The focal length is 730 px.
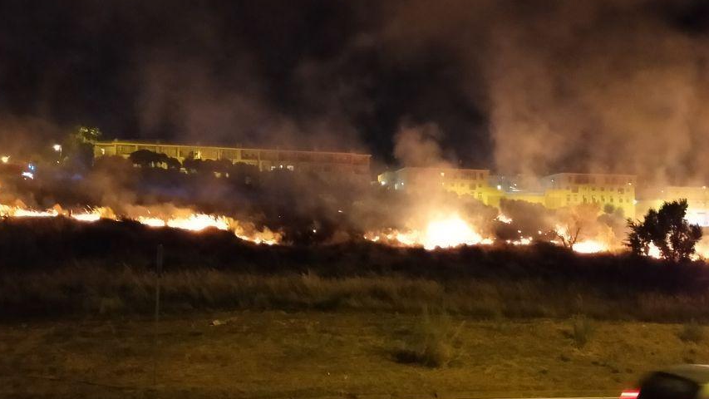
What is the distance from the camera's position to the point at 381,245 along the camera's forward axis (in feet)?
158

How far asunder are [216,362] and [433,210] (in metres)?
52.1

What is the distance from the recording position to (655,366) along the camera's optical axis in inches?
671

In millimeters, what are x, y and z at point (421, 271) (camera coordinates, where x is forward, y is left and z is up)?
(37608, -3516, -3752)

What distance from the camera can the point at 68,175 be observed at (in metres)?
64.0

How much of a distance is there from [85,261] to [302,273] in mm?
9272

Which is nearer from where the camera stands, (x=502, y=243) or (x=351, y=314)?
(x=351, y=314)

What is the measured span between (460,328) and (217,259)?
71.2 feet

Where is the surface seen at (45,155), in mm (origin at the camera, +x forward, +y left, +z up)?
(77190, 31848, 4546)

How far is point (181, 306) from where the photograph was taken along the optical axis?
21140 millimetres

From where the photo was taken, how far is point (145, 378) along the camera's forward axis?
13282 mm

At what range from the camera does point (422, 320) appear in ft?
58.7

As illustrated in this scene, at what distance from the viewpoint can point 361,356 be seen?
16.1 meters

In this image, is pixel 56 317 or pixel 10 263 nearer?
pixel 56 317

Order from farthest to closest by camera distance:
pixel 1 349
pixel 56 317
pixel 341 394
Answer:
pixel 56 317, pixel 1 349, pixel 341 394

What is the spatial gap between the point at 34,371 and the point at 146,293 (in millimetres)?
8749

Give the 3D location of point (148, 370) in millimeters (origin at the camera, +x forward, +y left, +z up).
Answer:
(13940, 3901, -3246)

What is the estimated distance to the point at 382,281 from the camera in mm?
26673

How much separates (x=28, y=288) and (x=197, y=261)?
14.3 m

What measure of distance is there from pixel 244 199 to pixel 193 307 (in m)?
40.6

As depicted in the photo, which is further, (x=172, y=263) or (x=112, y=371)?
(x=172, y=263)

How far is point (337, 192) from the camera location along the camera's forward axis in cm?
6518

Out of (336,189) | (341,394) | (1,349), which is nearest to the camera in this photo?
(341,394)
